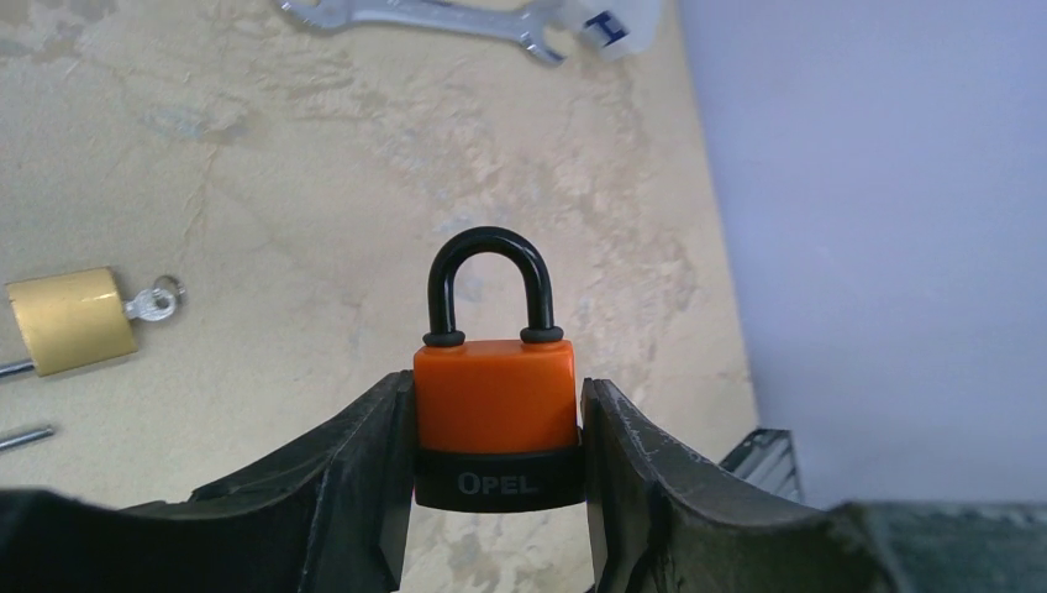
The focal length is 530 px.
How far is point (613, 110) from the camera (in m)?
0.468
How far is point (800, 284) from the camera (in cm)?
58.4
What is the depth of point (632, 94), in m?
0.489
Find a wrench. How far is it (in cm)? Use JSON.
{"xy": [514, 25], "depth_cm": 38.5}
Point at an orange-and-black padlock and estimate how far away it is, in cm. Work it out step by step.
Position in the image: (499, 444)
Edges: (496, 227), (499, 511)
Size in pixels = sqrt((499 - 496)**2 + (511 - 227)**2) = 284 px
True size ~ 6.8 cm
Distance = focal length * true size / size in pixels = 530 * 6.8 / 284 = 12.7 cm
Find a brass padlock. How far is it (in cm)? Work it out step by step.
Position in the image: (74, 315)
Edges: (81, 272), (97, 362)
Size in pixels = sqrt((97 - 81)**2 + (362 - 272)**2) = 91 px
True size ~ 3.6 cm
Distance = focal length * true size / size in pixels = 530 * 3.6 / 91 = 21.0 cm
